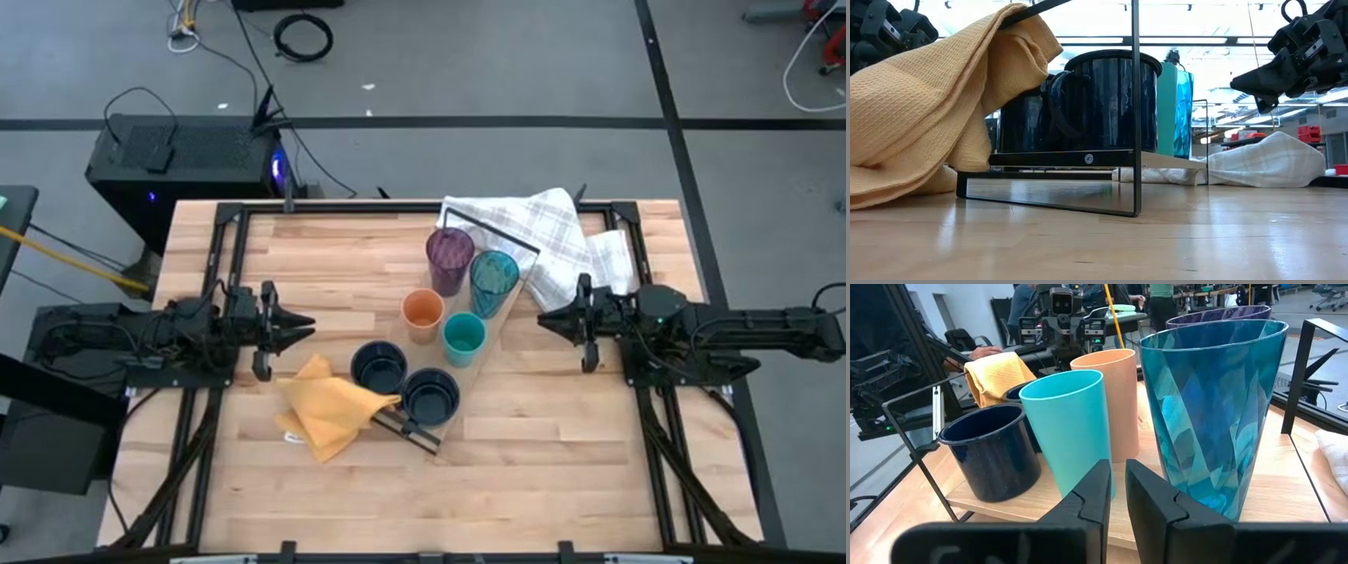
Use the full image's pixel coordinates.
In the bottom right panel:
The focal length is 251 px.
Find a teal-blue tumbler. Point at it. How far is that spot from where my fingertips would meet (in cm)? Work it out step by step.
Where the fingertips would meet: pixel (1121, 467), depth: about 10.9 cm
Teal-blue tumbler: pixel (1216, 417), depth: about 15.6 cm
Ahead = object depth - fingertip depth = 15.6 - 10.9 = 4.7 cm
Right of the fingertips: about 6.4 cm
Down from the fingertips: about -2.4 cm
Straight-line distance = sqrt(ahead^2 + right^2 + down^2) = sqrt(4.7^2 + 6.4^2 + (-2.4)^2) = 8.3 cm
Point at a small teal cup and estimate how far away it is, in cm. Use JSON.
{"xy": [1068, 432], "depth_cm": 21.4}
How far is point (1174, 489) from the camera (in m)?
0.075
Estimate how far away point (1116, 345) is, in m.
1.193
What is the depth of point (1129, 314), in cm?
108.5
